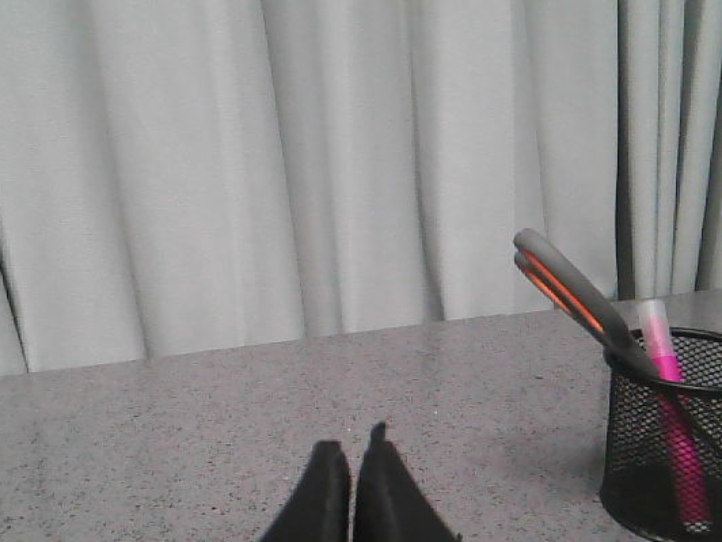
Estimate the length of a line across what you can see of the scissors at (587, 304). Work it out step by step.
Actual size ≈ 1.9 cm
Opposite edges: (574, 319), (599, 292)
Apparent size = sqrt((599 - 574)^2 + (319 - 292)^2) = 37 px
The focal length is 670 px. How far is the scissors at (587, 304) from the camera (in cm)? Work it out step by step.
Depth = focal length * actual size / apparent size = 670 * 1.9 / 37 = 34.4 cm
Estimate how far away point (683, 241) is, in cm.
79.9
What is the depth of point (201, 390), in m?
0.575
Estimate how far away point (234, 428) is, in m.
0.510
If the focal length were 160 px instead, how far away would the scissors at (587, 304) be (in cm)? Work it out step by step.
Depth = focal length * actual size / apparent size = 160 * 1.9 / 37 = 8.2 cm
